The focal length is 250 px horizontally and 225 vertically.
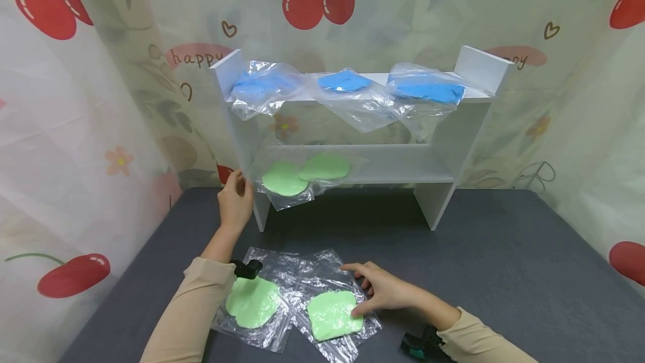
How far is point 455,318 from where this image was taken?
1.171 ft

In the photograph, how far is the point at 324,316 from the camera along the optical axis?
43.4cm

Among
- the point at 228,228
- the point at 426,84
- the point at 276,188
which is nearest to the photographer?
the point at 426,84

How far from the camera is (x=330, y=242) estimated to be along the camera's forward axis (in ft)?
1.902

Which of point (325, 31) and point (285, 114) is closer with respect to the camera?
point (325, 31)

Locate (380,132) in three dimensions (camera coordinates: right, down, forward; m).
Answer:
(0.150, -0.140, 0.640)

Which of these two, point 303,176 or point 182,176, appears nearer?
point 303,176

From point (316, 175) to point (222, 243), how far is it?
0.209m

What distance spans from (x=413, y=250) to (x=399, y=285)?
179mm

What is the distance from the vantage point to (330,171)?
0.488 metres

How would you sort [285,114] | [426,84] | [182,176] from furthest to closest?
[182,176]
[285,114]
[426,84]

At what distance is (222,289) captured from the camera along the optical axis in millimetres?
370

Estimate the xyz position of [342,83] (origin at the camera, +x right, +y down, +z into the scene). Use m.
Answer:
(0.033, -0.177, 0.406)

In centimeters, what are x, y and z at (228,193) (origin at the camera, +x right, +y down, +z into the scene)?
(-16.1, 2.3, 43.4)

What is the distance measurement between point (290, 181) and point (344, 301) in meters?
0.263

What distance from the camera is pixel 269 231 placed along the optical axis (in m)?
0.604

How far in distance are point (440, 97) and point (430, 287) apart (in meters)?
0.383

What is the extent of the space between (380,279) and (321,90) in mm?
350

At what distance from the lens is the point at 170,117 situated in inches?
26.21

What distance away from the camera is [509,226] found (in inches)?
24.07

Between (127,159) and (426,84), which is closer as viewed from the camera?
(426,84)

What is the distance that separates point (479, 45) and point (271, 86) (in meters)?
0.437

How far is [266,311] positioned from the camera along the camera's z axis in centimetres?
44.3
